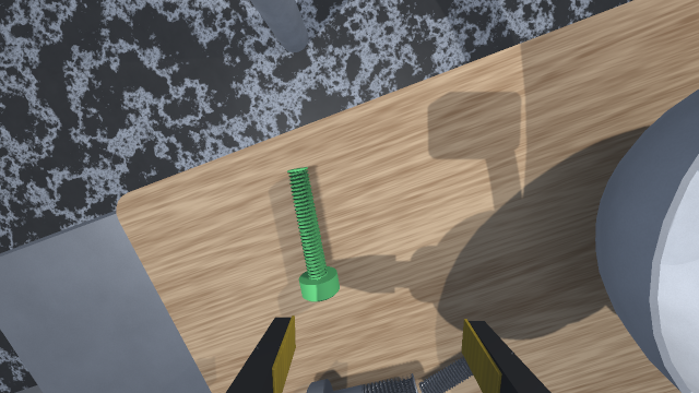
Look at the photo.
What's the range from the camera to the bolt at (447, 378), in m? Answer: 0.177 m
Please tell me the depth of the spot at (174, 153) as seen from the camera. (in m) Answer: 0.932 m
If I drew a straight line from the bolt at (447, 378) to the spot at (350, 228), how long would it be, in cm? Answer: 11.4 cm
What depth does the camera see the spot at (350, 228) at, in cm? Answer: 17.1 cm
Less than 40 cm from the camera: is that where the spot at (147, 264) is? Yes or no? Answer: yes
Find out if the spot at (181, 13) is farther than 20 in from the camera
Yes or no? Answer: yes
